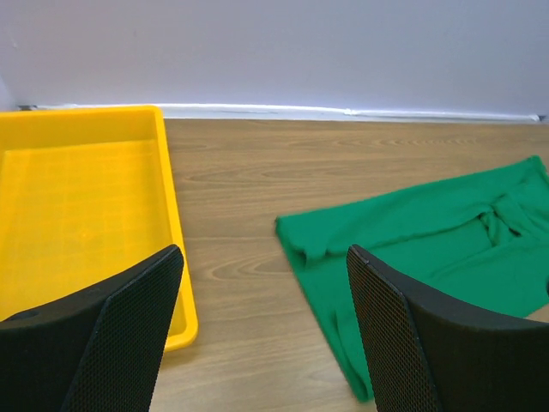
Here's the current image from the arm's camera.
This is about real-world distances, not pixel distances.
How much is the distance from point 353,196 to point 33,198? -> 484 mm
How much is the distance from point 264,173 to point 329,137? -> 170 mm
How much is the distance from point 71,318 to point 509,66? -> 908 mm
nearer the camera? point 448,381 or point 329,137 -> Point 448,381
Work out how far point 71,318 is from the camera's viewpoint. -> 71 mm
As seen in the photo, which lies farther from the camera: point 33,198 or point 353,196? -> Point 353,196
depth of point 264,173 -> 566 mm
